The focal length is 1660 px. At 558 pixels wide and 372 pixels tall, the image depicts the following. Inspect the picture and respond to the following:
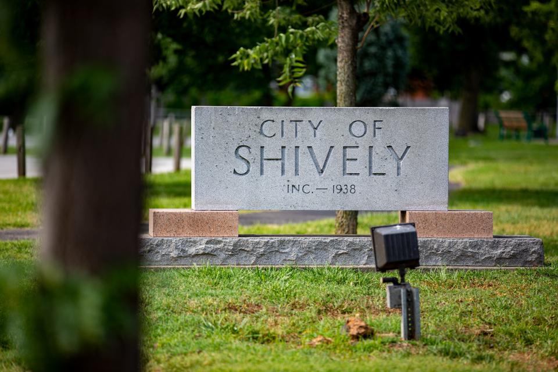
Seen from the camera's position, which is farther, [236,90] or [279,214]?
[236,90]

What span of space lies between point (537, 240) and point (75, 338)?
35.9ft

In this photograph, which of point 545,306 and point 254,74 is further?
point 254,74

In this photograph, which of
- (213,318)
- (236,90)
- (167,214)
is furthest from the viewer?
(236,90)

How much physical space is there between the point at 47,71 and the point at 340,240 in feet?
32.7

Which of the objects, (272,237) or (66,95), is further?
(272,237)

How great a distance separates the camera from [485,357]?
10.1 meters

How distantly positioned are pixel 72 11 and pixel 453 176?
33401 mm

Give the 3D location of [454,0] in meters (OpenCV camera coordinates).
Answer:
(2.09, -2.21, 19.80)

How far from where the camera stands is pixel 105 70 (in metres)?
5.12

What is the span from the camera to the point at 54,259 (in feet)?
17.5

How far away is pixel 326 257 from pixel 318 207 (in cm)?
56

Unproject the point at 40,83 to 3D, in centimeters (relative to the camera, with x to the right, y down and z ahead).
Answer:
(-75, -32, 525)

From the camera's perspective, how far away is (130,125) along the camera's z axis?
5355 millimetres

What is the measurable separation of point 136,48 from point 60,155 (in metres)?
0.43

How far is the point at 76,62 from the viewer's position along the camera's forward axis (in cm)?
513

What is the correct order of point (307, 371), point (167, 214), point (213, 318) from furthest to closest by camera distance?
point (167, 214) → point (213, 318) → point (307, 371)

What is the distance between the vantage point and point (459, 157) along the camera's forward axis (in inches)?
1992

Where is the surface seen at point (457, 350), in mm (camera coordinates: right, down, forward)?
(1108, 1021, 10305)

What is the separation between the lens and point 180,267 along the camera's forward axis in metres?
14.7

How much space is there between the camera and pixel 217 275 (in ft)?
45.8

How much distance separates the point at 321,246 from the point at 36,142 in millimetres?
10031

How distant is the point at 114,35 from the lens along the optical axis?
5.22 metres
